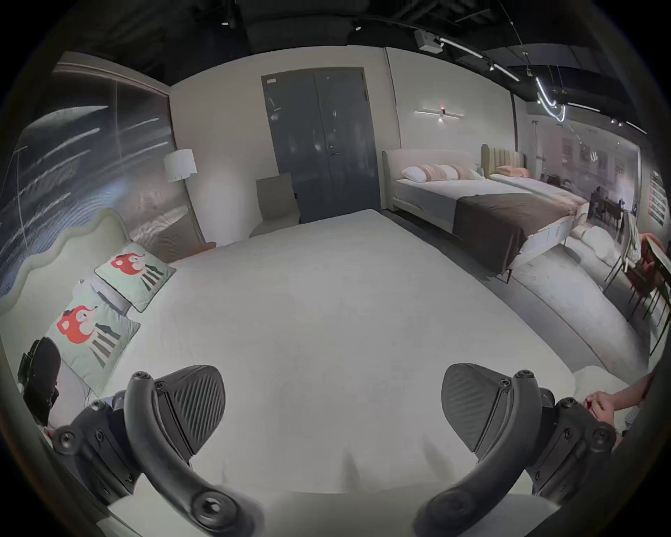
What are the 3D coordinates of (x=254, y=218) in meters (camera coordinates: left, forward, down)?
(1.150, 2.633, -0.733)

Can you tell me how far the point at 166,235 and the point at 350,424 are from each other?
96.42 inches

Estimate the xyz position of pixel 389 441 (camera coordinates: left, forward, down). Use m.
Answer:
(-0.097, 0.260, 0.307)

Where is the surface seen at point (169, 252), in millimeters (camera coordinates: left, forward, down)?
(1829, 1686, -184)

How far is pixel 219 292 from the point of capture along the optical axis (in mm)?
751

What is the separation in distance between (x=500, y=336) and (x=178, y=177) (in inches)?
104.91

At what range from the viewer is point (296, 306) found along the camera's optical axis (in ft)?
2.03

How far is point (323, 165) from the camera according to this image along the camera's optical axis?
255.6cm

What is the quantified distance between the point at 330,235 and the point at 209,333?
2.496ft

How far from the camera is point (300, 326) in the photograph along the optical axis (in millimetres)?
542

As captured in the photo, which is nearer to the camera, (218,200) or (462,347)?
(462,347)

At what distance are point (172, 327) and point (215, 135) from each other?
261.8 cm

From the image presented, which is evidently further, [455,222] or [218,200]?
[218,200]

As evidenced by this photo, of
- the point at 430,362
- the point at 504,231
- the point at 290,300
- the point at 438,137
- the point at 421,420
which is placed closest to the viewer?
the point at 421,420

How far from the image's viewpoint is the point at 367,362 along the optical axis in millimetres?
417

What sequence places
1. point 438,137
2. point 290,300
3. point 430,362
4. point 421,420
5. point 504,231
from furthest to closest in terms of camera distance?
point 438,137 > point 504,231 > point 290,300 > point 430,362 > point 421,420

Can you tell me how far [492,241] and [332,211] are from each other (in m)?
2.23

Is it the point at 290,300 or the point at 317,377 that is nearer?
the point at 317,377

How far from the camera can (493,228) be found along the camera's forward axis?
3.870ft

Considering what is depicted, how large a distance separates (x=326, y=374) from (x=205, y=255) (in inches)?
47.03

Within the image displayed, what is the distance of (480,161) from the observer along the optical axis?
293.3 centimetres

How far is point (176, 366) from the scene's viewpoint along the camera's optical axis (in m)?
0.43

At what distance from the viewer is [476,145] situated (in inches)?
108.49
